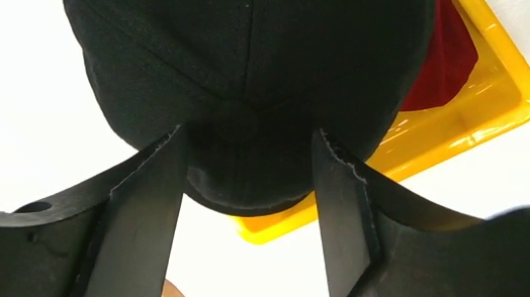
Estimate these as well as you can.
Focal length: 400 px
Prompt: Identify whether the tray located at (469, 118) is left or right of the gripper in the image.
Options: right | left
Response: right

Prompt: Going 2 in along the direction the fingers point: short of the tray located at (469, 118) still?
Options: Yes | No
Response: Yes

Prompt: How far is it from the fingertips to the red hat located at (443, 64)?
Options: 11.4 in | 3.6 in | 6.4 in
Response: 6.4 in

